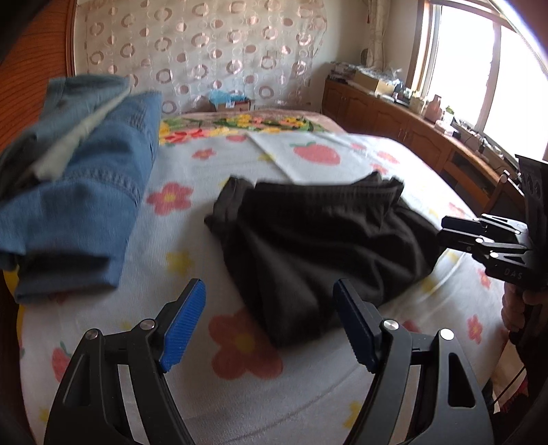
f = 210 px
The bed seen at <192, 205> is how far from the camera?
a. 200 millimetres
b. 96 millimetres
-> a
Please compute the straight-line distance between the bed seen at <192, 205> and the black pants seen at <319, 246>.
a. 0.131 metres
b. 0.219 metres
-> a
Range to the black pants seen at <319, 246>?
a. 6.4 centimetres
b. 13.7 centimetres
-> b
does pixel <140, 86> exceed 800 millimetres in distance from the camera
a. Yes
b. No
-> a
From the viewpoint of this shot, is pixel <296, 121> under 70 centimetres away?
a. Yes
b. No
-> b
